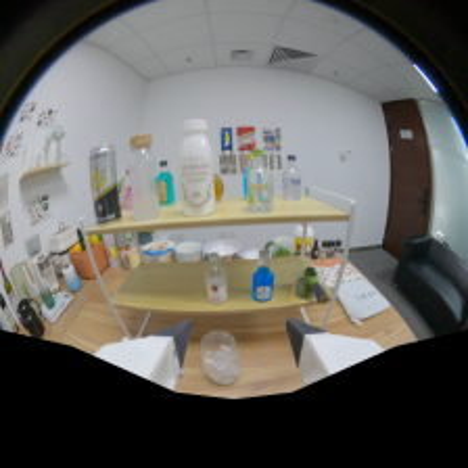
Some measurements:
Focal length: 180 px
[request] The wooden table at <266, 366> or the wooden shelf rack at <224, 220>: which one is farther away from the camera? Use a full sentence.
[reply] Between the wooden table at <266, 366> and the wooden shelf rack at <224, 220>, the object deeper in the scene is the wooden table.
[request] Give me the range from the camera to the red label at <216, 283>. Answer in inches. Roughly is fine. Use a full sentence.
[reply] In camera coordinates, the red label at <216, 283> has a depth of 12in.
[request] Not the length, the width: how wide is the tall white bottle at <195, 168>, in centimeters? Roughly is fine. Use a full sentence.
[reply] In reality, the tall white bottle at <195, 168> is 5cm wide.
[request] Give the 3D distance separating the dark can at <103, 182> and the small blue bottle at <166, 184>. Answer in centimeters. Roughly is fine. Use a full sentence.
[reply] The segment joining the dark can at <103, 182> and the small blue bottle at <166, 184> has a length of 14cm.
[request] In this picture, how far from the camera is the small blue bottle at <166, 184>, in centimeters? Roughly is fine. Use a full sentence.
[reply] The depth of the small blue bottle at <166, 184> is 36cm.
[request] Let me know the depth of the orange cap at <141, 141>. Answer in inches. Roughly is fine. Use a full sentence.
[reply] The distance between the lens and the orange cap at <141, 141> is 9in.
